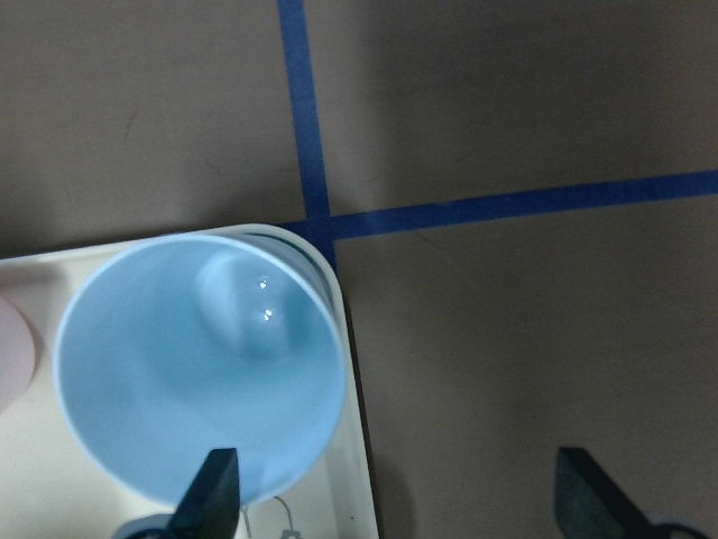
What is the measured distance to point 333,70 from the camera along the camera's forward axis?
20.4 cm

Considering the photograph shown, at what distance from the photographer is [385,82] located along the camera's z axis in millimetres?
206

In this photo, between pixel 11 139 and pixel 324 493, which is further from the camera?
pixel 324 493

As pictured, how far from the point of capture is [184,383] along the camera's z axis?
188mm

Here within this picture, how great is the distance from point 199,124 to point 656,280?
0.659 feet

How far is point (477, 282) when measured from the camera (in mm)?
221

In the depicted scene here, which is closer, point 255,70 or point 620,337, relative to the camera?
point 255,70

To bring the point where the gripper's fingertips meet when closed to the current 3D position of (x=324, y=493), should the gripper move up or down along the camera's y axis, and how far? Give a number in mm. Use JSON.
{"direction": "down", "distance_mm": 43}

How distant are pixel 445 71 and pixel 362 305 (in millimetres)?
101

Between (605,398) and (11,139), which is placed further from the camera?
(605,398)

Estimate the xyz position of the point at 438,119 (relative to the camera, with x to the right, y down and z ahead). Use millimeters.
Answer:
(31, -61, 208)

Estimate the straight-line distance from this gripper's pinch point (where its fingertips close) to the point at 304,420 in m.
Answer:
0.034

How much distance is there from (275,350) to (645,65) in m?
0.189

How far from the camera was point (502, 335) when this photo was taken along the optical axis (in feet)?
0.738

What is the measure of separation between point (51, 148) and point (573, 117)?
0.210 metres

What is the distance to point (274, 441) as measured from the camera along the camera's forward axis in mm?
165

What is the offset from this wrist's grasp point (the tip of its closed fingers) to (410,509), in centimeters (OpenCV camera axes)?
(1.0, 5.2, 7.9)

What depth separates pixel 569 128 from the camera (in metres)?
0.210

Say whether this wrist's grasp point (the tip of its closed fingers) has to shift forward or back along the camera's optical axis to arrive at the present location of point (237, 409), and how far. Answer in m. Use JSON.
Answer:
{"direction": "forward", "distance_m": 0.028}

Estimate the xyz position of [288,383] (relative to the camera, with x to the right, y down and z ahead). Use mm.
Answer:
(-29, 44, 204)

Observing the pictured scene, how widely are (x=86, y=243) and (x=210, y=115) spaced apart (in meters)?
0.074

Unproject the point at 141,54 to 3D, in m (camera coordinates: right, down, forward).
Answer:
(-0.086, -0.085, 0.202)

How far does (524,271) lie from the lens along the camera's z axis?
22.0cm

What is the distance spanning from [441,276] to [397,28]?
0.328 ft

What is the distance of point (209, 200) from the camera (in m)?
0.213
